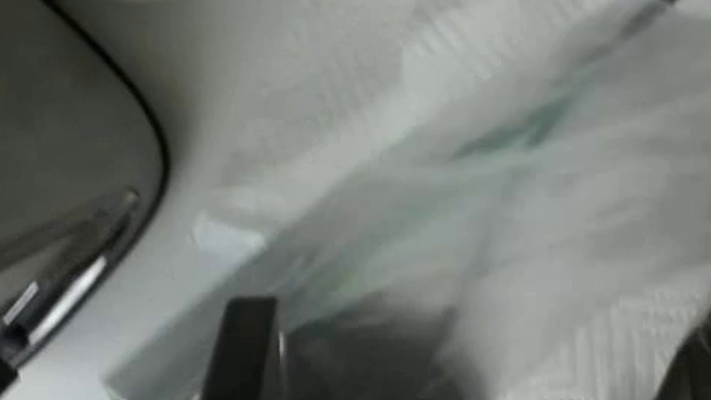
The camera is 468mm above the work surface.
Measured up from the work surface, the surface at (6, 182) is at 129mm.
